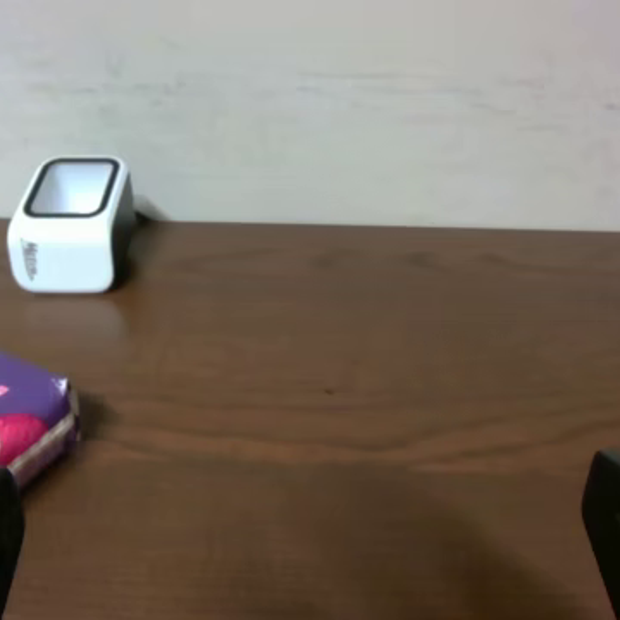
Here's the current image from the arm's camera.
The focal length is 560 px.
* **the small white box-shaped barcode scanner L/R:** Left
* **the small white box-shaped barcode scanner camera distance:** 18.2 inches
